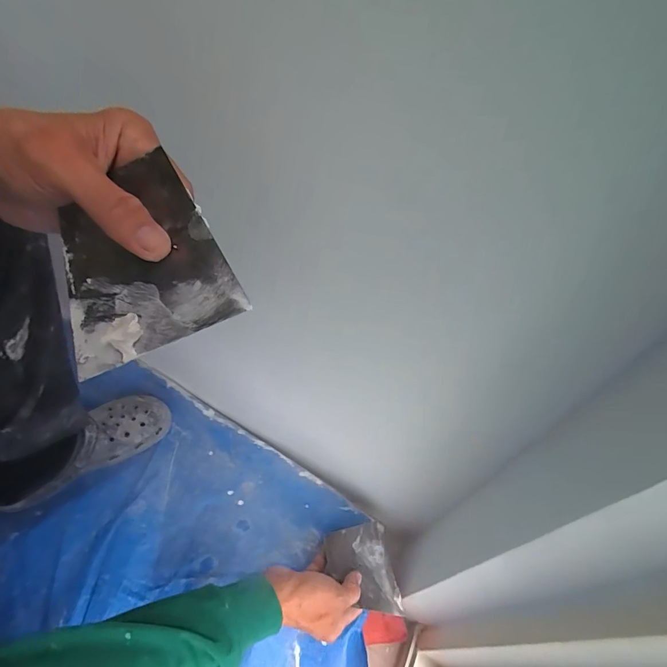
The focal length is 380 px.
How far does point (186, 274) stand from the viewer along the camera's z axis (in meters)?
0.19

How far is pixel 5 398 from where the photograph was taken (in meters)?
0.43

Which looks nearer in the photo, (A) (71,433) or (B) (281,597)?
(B) (281,597)

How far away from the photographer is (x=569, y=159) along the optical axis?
24.6 centimetres

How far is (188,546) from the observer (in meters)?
0.54

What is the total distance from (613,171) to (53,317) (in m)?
0.55

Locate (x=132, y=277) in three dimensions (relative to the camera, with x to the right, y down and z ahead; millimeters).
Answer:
(-107, -30, 199)

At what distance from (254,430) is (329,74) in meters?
0.56

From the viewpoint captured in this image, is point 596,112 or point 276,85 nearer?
point 596,112

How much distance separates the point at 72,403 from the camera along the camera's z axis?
50.6 cm

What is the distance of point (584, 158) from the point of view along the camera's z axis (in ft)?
0.81

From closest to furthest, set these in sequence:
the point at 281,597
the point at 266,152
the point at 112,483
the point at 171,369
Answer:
the point at 266,152 < the point at 281,597 < the point at 112,483 < the point at 171,369

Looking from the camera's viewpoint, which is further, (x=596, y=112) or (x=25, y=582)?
(x=25, y=582)

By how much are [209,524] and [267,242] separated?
41.9cm

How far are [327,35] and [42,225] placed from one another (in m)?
0.19

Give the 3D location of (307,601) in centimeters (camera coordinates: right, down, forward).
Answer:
(-2.6, 26.9, 37.8)

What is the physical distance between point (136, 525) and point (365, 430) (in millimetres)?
363

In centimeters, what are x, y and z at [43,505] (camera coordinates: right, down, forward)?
(-42.6, 25.2, 55.1)

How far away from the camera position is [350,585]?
0.43 metres

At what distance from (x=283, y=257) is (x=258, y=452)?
1.110 ft

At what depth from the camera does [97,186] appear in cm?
17.6

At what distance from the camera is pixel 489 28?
0.403 feet

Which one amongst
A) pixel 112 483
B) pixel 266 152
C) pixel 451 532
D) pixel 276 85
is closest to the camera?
pixel 276 85
